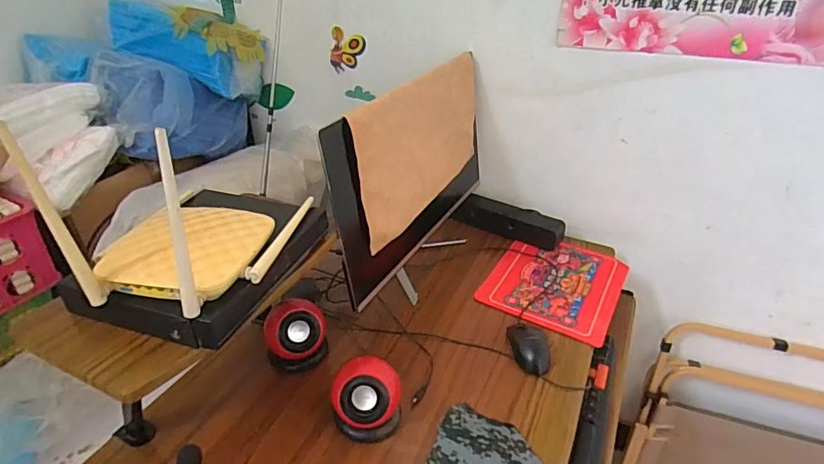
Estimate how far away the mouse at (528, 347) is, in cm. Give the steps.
Edge pixels: (520, 323), (539, 377)
True span ≈ 10.1 cm
Apparent span = √((539 − 520)² + (377 − 323)²) = 57 px
Focal length ≈ 490 px
Depth = focal length × true span ÷ apparent span = 490 × 10.1 ÷ 57 = 86.8 cm
